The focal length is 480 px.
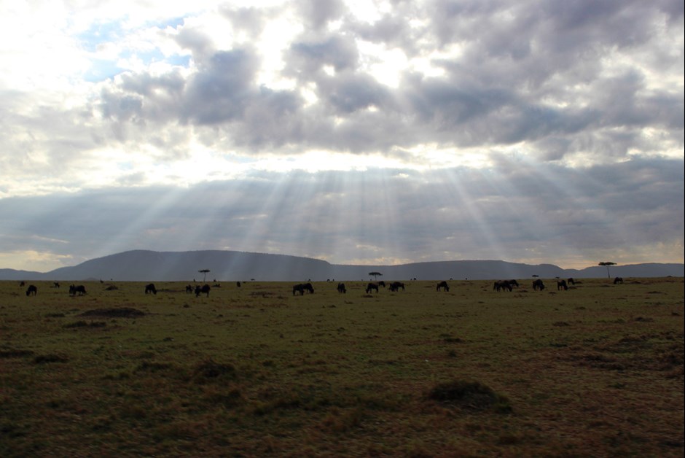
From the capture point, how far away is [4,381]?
14000 mm

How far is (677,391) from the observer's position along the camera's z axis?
13.6 metres

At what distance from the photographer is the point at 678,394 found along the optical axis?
13.3 meters

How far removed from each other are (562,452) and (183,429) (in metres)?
7.75

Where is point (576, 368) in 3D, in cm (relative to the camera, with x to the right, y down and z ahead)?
(798, 475, 1642)

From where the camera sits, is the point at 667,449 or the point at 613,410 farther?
the point at 613,410

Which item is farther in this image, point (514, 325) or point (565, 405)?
point (514, 325)

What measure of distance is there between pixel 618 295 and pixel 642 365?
127 feet

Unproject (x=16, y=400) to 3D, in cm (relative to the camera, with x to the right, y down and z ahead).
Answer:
(-830, 437, 1227)

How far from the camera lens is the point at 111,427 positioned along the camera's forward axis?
10.6 metres

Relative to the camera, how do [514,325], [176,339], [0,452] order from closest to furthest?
1. [0,452]
2. [176,339]
3. [514,325]

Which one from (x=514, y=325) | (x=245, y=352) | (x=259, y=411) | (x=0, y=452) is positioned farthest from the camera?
(x=514, y=325)

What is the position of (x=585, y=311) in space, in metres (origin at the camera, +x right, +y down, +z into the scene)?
(17.74, 5.98, 35.19)

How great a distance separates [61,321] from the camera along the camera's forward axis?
27.9 m

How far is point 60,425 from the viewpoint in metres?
10.6

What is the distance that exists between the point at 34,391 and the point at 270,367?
6.70 meters

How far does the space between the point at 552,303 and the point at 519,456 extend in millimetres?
36392

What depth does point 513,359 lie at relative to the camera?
17922mm

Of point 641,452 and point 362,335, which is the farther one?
point 362,335

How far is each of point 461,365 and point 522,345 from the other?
17.3ft

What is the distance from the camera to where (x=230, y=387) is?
528 inches

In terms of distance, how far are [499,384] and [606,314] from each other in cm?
2239

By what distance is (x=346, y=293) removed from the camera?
63625 mm
